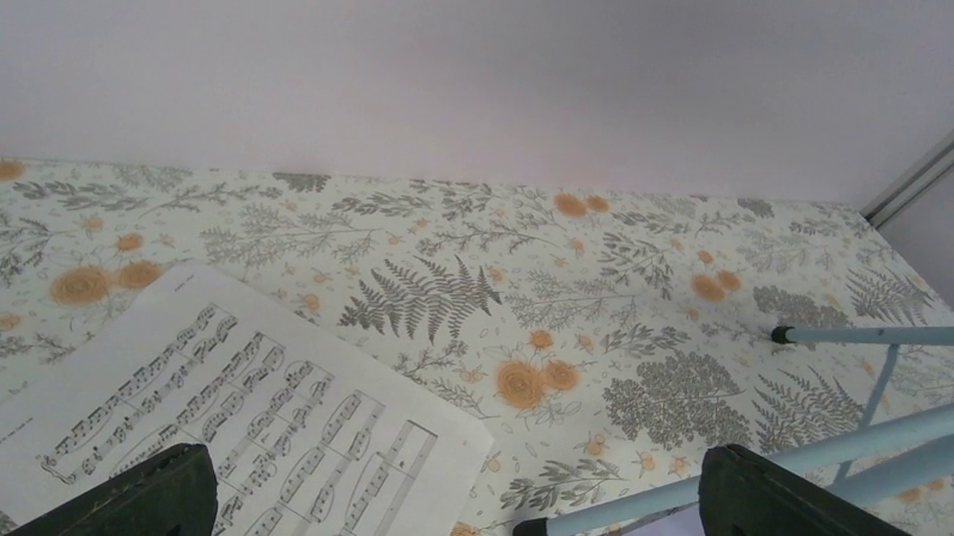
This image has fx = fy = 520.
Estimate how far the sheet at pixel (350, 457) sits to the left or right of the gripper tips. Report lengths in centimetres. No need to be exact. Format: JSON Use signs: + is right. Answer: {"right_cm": -8}
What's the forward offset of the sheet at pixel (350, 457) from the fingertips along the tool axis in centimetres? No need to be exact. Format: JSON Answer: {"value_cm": 21}
